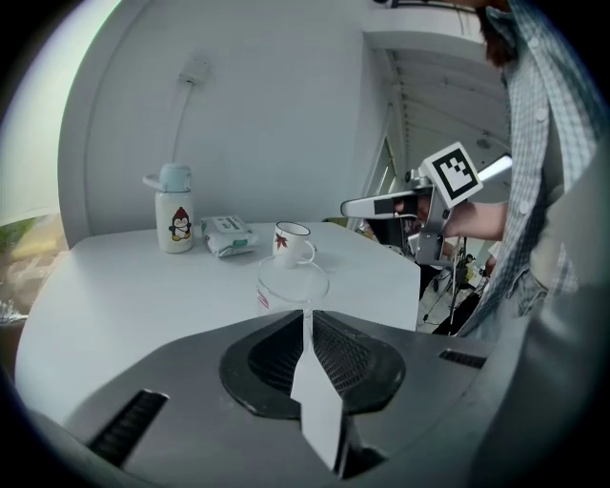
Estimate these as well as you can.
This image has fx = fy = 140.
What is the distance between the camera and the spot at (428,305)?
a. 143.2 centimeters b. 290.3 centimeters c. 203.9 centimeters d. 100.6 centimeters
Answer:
c
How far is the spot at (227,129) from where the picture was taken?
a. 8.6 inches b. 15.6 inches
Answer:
b
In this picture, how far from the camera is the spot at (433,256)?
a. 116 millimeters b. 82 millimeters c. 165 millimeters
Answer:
c
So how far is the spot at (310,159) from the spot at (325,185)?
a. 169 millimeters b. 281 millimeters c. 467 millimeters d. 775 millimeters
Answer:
b
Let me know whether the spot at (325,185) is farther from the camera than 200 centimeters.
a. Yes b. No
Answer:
b
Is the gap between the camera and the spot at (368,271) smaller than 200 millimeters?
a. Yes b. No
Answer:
b
